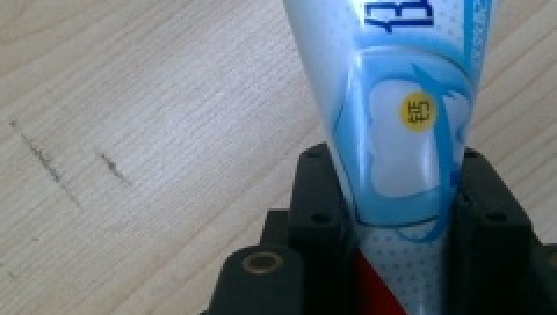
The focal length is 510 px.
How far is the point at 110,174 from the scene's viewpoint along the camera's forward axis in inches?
8.08

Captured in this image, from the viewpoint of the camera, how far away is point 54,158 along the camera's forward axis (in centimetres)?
20.8

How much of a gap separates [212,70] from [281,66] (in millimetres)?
26

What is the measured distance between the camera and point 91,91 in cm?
20.2

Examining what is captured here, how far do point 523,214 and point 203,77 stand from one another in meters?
0.141

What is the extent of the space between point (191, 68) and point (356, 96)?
124 millimetres

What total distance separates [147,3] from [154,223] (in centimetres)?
8.4

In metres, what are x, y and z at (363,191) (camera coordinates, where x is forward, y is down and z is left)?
(0.083, 0.006, -0.014)

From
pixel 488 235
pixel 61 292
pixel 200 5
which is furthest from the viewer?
pixel 61 292

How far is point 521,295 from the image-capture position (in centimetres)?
7.3

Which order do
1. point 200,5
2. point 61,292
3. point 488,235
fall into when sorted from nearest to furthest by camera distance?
point 488,235 → point 200,5 → point 61,292

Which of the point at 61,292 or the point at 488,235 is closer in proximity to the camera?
the point at 488,235

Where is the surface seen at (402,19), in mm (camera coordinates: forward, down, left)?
(78, -22, -20)

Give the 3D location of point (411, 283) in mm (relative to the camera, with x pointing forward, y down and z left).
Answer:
(83, 21, -23)

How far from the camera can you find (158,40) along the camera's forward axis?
19.5cm

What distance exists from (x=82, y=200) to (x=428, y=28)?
0.169m

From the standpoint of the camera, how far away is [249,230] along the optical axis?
19.8 cm

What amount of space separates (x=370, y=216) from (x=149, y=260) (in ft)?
0.470

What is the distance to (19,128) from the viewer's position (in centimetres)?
20.9

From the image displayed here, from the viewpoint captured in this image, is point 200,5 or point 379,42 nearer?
point 379,42

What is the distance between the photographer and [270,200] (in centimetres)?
19.5

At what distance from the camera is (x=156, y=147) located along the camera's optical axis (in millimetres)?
200
